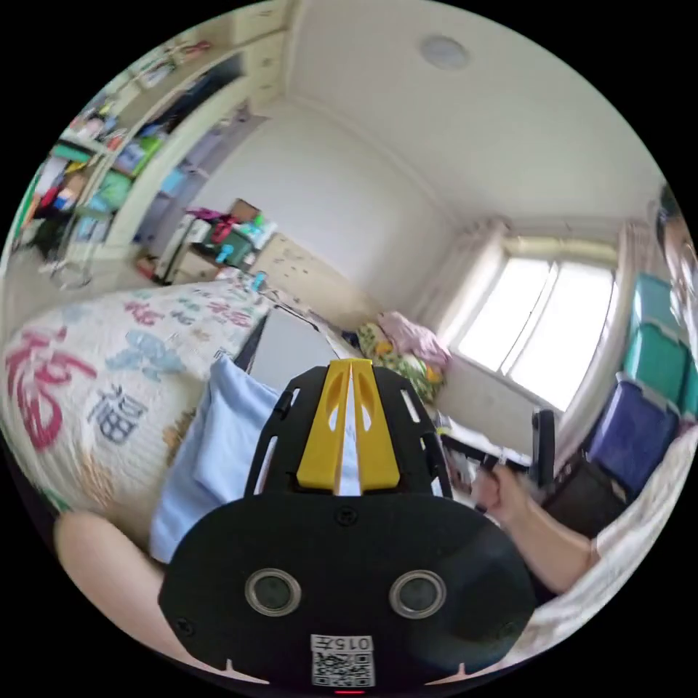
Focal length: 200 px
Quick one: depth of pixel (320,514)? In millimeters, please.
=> 47 millimeters.
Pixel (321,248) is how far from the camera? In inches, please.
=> 134.5 inches.
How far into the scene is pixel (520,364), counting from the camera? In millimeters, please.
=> 2310 millimeters.
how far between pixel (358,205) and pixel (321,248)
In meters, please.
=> 1.138 meters.
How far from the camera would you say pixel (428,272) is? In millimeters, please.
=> 4042 millimeters.
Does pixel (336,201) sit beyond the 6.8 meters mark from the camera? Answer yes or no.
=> No.
